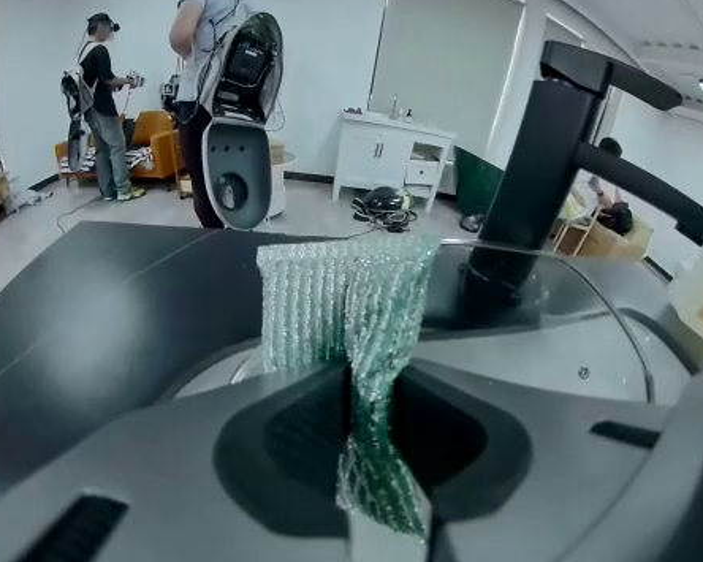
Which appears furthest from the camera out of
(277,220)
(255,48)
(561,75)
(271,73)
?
(277,220)

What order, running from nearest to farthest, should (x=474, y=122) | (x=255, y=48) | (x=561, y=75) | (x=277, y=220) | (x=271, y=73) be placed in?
(x=561, y=75) → (x=255, y=48) → (x=271, y=73) → (x=277, y=220) → (x=474, y=122)

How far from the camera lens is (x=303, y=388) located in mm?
76

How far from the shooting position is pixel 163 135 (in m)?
1.480

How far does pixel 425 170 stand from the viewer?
1.962 meters

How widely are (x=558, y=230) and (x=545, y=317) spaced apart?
2554 millimetres

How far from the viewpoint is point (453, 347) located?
14.6 centimetres

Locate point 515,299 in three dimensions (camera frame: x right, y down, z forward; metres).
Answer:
(0.125, 0.018, 0.161)

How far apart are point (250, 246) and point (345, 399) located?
0.131 meters

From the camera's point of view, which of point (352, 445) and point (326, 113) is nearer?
point (352, 445)

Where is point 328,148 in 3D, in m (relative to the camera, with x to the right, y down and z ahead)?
(-0.251, -1.366, 2.200)

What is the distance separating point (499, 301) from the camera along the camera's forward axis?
16.0 cm

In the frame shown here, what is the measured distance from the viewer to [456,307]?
0.496 feet

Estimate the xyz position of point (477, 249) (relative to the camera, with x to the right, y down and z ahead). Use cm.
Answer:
(10.0, -2.3, 17.3)

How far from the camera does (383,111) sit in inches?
80.50

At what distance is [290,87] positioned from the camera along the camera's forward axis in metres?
1.760

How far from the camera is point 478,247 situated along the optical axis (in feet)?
0.559

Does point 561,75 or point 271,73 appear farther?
point 271,73

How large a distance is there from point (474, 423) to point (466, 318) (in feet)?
0.320

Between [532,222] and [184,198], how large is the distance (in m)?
2.294

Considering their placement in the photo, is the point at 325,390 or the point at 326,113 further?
the point at 326,113

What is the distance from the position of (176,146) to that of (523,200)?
2505 millimetres

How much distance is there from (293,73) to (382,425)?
2.594 meters
